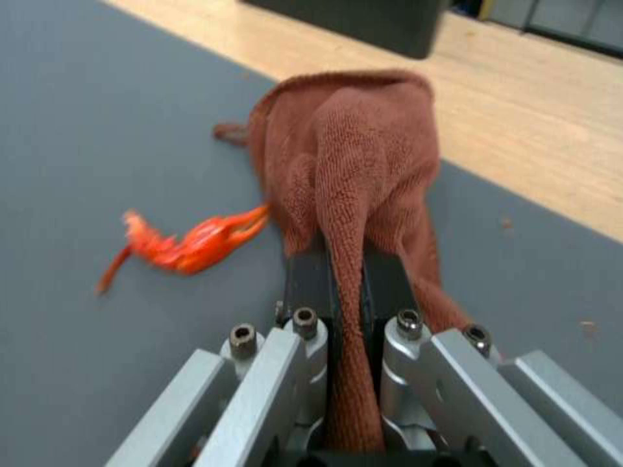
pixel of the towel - 351,156
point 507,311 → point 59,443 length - 19 cm
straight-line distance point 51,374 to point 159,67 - 21 cm
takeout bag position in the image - not found
